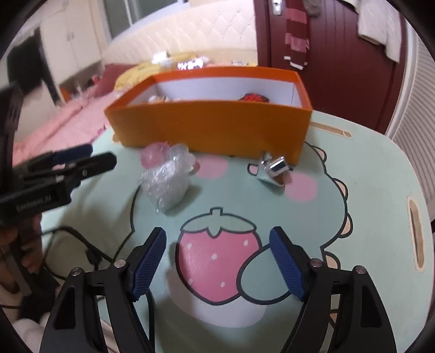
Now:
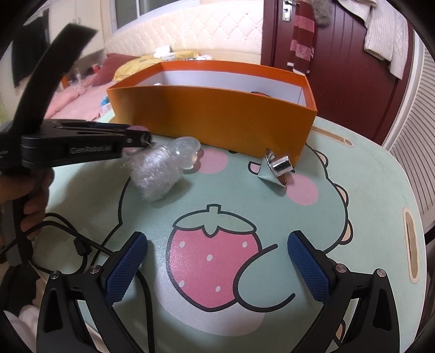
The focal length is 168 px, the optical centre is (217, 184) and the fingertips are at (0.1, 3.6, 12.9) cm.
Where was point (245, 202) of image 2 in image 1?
[246, 203]
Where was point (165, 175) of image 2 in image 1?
[170, 185]
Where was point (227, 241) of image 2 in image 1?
[230, 241]
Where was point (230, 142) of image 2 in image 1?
[228, 148]
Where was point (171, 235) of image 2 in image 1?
[179, 238]
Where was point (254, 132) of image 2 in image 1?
[250, 138]
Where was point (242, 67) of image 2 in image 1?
[235, 71]
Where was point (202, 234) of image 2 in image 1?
[206, 236]
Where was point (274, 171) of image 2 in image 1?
[271, 171]
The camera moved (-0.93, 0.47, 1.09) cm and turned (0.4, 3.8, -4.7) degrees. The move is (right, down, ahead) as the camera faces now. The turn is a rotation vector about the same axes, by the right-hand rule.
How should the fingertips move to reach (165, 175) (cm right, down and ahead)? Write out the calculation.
Match in image 1: (170, 185)
Lens distortion: small
Without the rotation = (170, 185) rotated by (-0.4, -3.8, 4.7) degrees = (158, 182)
Parallax in x = 158 - 165 = -7 px, too small to triangulate
Depth by eye ≈ 12.4 cm
Right of the camera ≈ -4.0 cm
Down from the camera ≈ -0.7 cm
From the fingertips = (right, down, depth) - fingertips = (-4.0, -0.7, 12.4) - (0.1, 3.6, 12.9) = (-4.1, -4.3, -0.5) cm
Would the fingertips close on that exact spot? no
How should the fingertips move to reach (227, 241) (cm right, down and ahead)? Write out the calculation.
Match in image 1: (230, 241)
Lens distortion: small
Without the rotation = (230, 241) rotated by (-0.4, -3.8, 4.7) degrees = (214, 243)
Parallax in x = 214 - 227 = -13 px
Pixels from centre = 214 - 217 = -3 px
Depth = (focal length × move right - pixels from centre × move ahead) / parallax = (168 × (-0.93) - (-3) × 1.09) / (-13) = (-156.24 - (-3.27)) / (-13) = -152.97 / (-13) = 11.8 cm
Right of the camera ≈ 0.8 cm
Down from the camera ≈ 4.2 cm
From the fingertips = (right, down, depth) - fingertips = (0.8, 4.2, 11.8) - (0.1, 3.6, 12.9) = (0.7, 0.6, -1.1) cm
Would the fingertips close on that exact spot? yes
